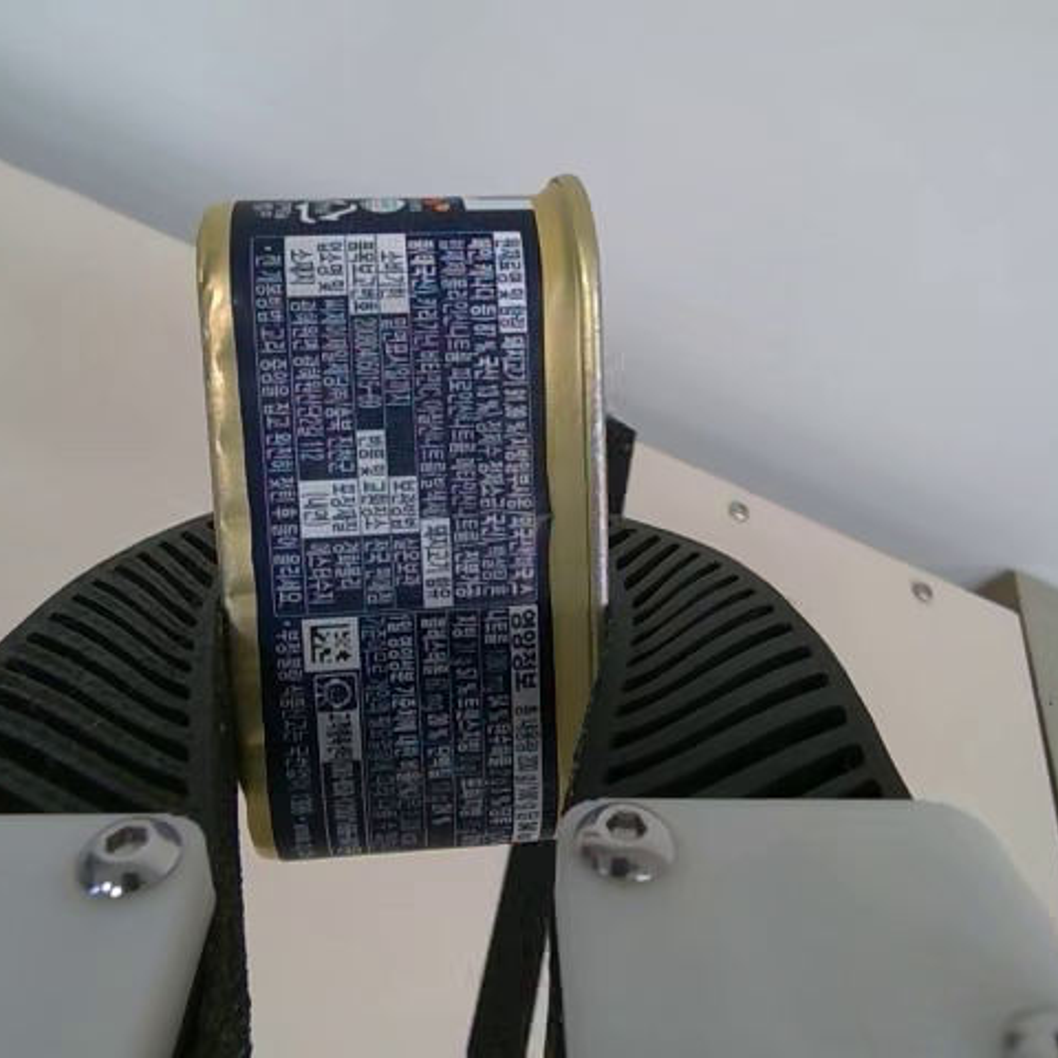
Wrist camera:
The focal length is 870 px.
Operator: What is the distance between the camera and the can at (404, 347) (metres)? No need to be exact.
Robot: 0.10
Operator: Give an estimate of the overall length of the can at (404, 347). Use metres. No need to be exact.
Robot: 0.08
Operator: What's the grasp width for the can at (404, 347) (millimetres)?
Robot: 45
